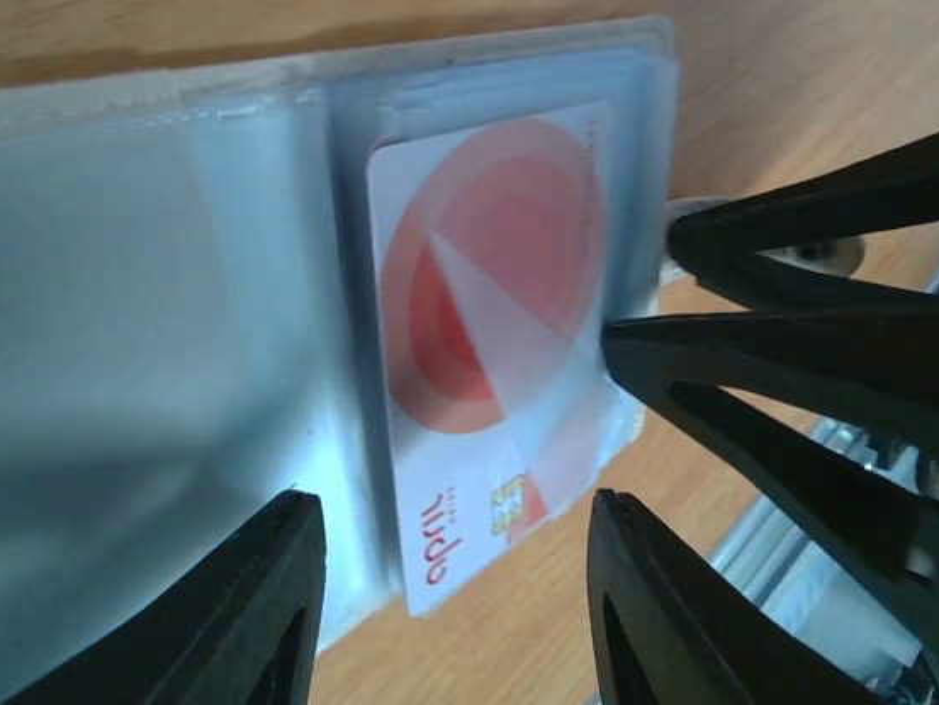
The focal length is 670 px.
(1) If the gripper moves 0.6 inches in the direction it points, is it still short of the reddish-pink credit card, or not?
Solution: yes
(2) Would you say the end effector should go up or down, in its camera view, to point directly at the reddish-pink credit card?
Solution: That's a move up.
